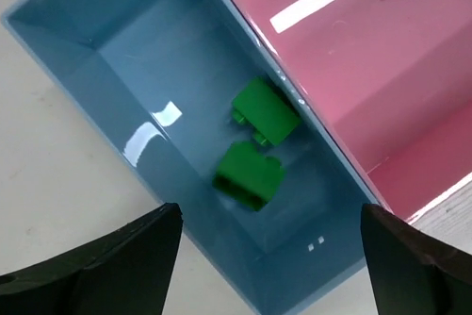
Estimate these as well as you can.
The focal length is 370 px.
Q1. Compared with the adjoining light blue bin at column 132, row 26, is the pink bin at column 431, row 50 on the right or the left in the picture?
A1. Right.

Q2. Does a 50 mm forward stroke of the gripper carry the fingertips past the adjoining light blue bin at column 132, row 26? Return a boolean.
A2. False

